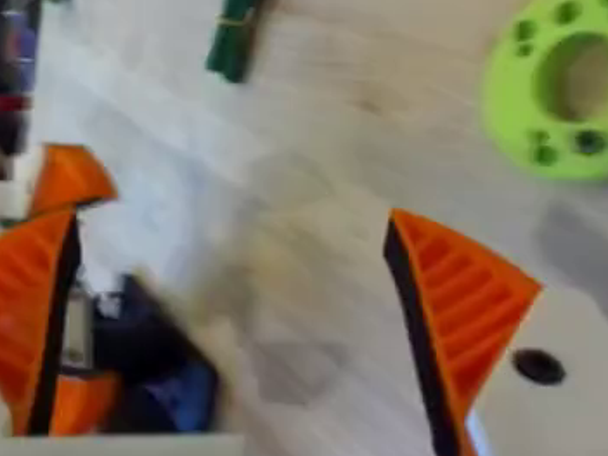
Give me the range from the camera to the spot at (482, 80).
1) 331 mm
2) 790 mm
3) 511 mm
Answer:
1) 331 mm
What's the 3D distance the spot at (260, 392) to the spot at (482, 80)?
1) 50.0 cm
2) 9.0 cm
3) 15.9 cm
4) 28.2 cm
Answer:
4) 28.2 cm
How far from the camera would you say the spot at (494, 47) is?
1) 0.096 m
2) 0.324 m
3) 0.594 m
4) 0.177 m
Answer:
2) 0.324 m
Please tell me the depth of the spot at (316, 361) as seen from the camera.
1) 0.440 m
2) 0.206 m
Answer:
1) 0.440 m
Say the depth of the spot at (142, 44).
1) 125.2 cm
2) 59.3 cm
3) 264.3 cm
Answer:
2) 59.3 cm
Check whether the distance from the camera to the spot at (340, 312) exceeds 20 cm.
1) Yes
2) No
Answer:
1) Yes
